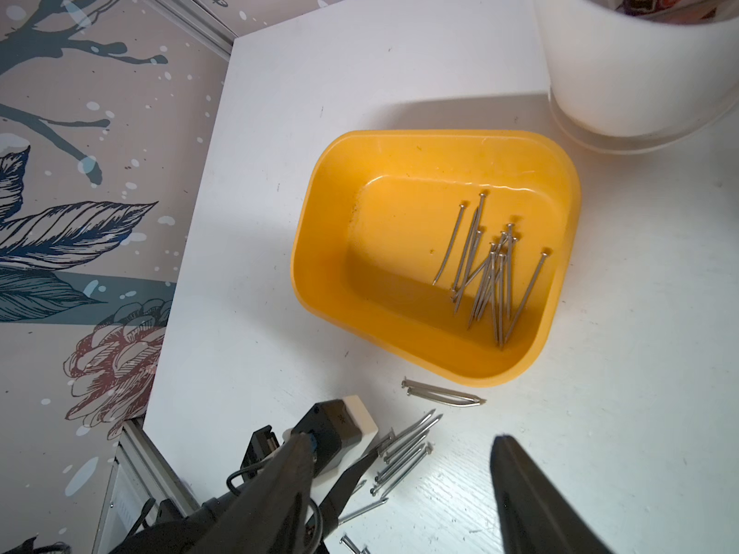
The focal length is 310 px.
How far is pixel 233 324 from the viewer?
48.7 centimetres

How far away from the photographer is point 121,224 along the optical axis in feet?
1.921

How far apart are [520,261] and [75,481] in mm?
848

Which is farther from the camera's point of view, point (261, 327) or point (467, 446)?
point (261, 327)

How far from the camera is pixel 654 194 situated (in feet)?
0.657

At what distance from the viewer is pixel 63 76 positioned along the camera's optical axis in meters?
0.497

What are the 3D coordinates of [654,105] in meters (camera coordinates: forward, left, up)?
(0.160, -0.161, 0.091)

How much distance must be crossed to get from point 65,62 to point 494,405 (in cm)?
71.3

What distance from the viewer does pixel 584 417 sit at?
211 mm

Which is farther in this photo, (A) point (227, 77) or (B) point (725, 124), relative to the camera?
(A) point (227, 77)

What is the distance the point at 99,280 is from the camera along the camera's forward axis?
1.920ft

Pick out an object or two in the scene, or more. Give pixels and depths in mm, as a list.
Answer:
- white cutlery holder (651, 72): 138 mm
- yellow storage box (339, 241): 357 mm

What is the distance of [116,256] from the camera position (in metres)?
0.592

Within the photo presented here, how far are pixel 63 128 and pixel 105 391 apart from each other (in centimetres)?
42.4

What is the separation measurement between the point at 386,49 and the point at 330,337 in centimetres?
32.5

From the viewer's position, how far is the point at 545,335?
17.8 cm

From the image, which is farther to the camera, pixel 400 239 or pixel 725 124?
pixel 400 239

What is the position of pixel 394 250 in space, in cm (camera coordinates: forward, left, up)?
(32.3, -2.8, 2.5)
